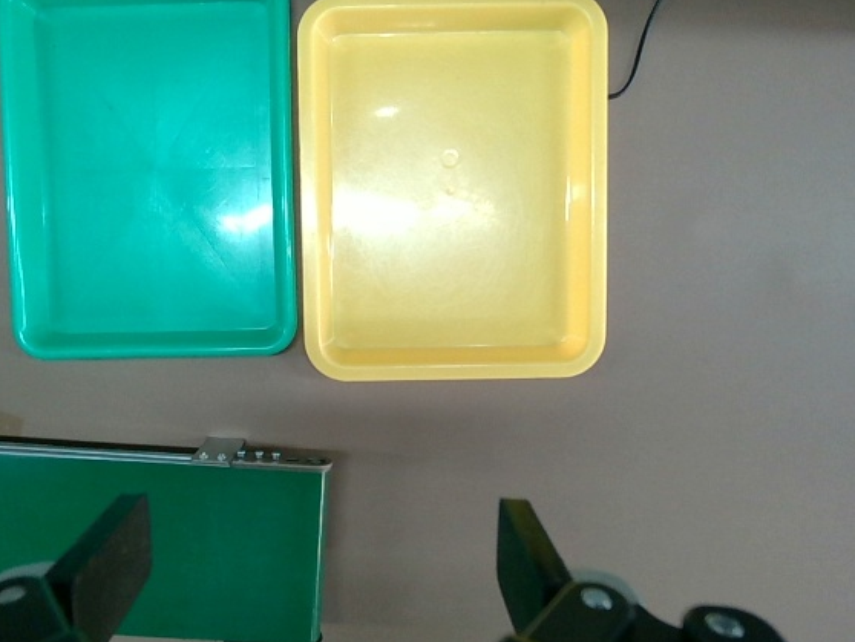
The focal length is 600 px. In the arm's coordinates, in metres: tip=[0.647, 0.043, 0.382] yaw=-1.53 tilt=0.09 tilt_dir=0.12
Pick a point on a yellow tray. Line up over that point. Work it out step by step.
Yellow tray: pixel (454, 106)
Where the gripper would land: (356, 352)
Gap right in the picture: about 0.091 m
Gap up in the picture: about 0.221 m
Picture right, in the arm's axes = (cos(yaw), sin(yaw)) = (cos(-1.53), sin(-1.53)) = (0.041, -0.999)
Picture up, in the arm's axes = (-sin(yaw), cos(yaw)) = (0.999, 0.041)
Move = gap right * picture right + gap up * picture up = 0.091 * (0.041, -0.999) + 0.221 * (0.999, 0.041) = (0.225, -0.082) m
New position = tip + move = (0.647, 0.043) + (0.225, -0.082) = (0.872, -0.039) m
Length of the move = sqrt(0.225^2 + (-0.082)^2) = 0.239 m
Already lined up (within 0.02 m)? 0.239 >= 0.02, so no
